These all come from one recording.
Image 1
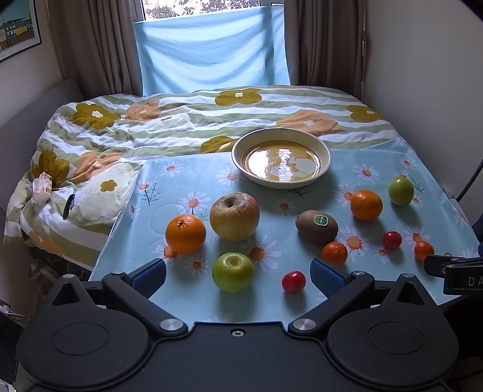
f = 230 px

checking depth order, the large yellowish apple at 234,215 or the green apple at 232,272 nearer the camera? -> green apple
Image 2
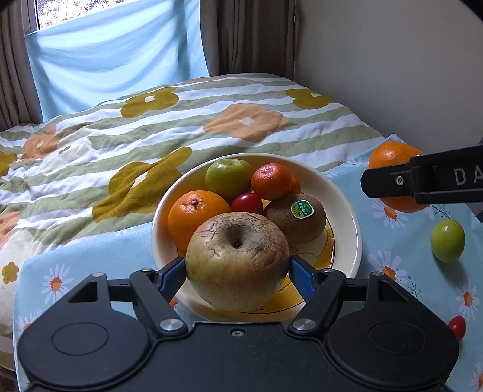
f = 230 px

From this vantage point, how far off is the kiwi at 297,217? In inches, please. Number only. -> 7.8
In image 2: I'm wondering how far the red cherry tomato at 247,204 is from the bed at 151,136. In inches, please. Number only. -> 24.4
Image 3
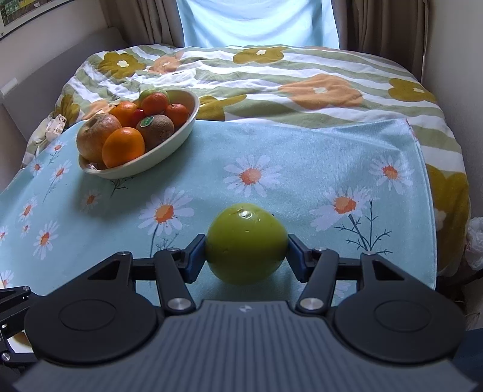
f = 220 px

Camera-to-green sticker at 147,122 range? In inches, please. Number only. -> 10.4
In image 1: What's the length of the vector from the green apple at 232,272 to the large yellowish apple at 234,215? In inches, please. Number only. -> 3.0
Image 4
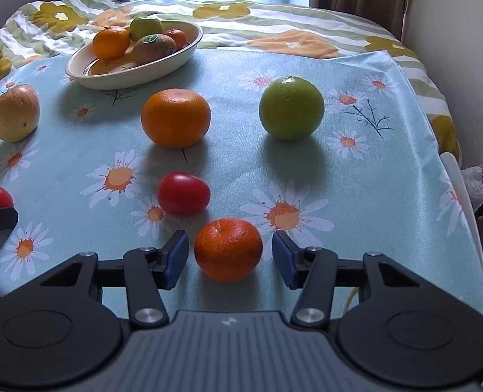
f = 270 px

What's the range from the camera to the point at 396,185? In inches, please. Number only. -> 7.9
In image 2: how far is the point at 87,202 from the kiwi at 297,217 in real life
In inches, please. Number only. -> 22.1
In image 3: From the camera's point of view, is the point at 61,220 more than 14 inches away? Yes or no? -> no
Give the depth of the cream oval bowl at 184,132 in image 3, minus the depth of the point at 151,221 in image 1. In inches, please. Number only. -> -4.9
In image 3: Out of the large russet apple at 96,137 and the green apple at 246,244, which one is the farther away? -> large russet apple
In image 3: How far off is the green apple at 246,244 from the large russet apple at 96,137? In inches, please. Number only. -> 9.8
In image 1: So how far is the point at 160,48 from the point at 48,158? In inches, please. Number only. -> 44.1
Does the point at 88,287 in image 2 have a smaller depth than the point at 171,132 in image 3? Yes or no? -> yes
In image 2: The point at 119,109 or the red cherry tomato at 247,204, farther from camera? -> point at 119,109
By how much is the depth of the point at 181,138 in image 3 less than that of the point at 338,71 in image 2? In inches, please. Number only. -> 25.7
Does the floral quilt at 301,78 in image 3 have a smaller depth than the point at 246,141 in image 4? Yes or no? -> no
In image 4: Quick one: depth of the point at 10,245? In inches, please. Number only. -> 6.5
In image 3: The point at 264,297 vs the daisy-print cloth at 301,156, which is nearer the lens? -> point at 264,297
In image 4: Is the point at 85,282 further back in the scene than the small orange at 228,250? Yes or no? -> no
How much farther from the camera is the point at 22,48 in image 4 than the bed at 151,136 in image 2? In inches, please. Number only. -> 4.1
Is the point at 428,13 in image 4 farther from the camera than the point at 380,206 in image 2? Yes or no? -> yes
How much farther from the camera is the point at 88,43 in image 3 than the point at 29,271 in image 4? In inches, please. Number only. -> 36.3
